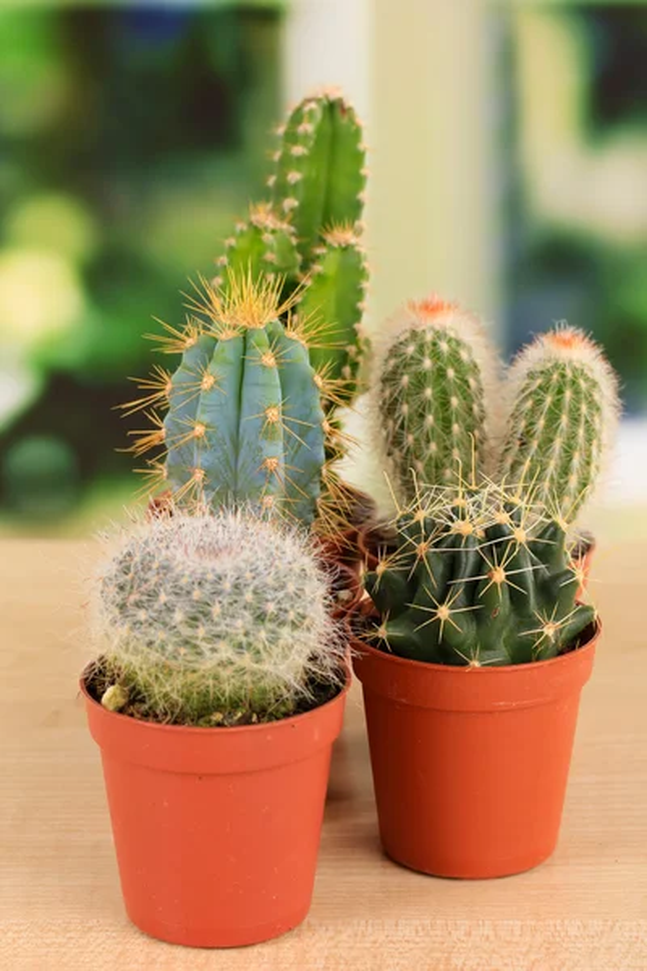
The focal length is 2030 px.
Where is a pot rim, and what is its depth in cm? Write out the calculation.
Pixel: (209, 729)
Opposite edges: (86, 703), (345, 696)
Apparent span = √((345 − 86)² + (703 − 696)²) = 259 px
True span ≈ 5.9 cm
Distance from the camera = focal length × true span / apparent span = 2030 × 5.9 / 259 = 46.2 cm
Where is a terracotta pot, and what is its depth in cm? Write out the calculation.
Pixel: (217, 822)
Opposite edges: (201, 945), (230, 729)
Apparent span = √((230 − 201)² + (945 − 729)²) = 218 px
True span ≈ 5.1 cm
Distance from the camera = focal length × true span / apparent span = 2030 × 5.1 / 218 = 47.5 cm
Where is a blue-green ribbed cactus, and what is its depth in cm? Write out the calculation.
Pixel: (240, 408)
Opposite edges: (230, 272), (246, 502)
Apparent span = √((246 − 230)² + (502 − 272)²) = 231 px
True span ≈ 6.0 cm
Distance from the camera = focal length × true span / apparent span = 2030 × 6.0 / 231 = 52.7 cm
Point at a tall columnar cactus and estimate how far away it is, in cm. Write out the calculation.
Pixel: (314, 233)
Opposite edges: (308, 97), (327, 408)
Apparent span = √((327 − 308)² + (408 − 97)²) = 312 px
True span ≈ 9.4 cm
Distance from the camera = focal length × true span / apparent span = 2030 × 9.4 / 312 = 61.2 cm
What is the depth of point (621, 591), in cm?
73.9
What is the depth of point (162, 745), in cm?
46.0
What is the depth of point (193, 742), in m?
0.458
